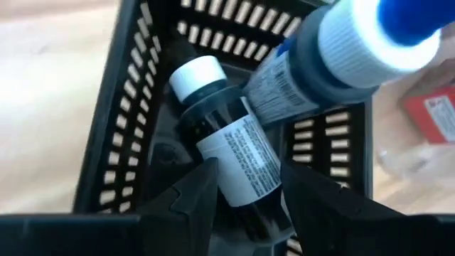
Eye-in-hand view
**Sweeping sideways from the photo's centre, which direction gets you to the edge without ever passing the white cap at [387, 60], right or left?
A: right B: left**
B

**Panning which way, left or right, would carry the white cap at [387, 60] out of view before it ever reaches the centre?
A: right B: left**
B

